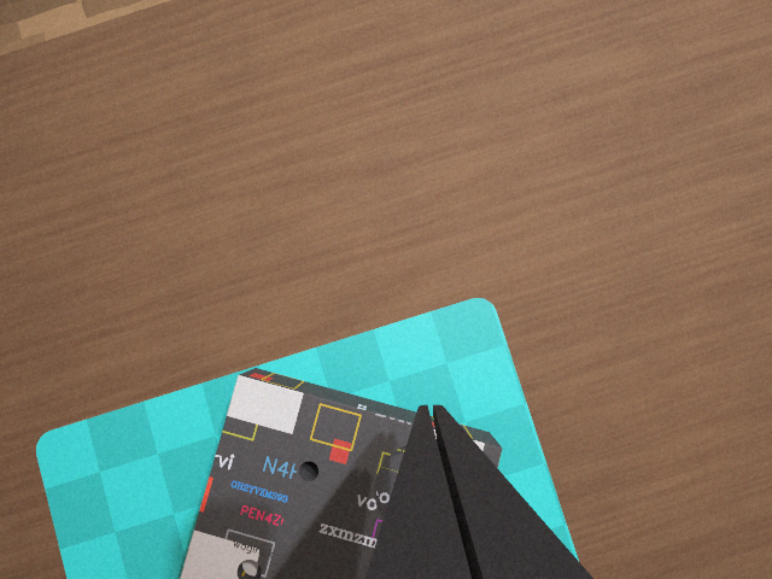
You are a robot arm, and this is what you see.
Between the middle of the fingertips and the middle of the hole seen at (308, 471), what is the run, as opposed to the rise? approximately 0.067 m
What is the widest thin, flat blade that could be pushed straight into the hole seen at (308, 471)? approximately 0.009 m
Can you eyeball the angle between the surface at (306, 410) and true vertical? approximately 90 deg
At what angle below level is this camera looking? approximately 87 deg
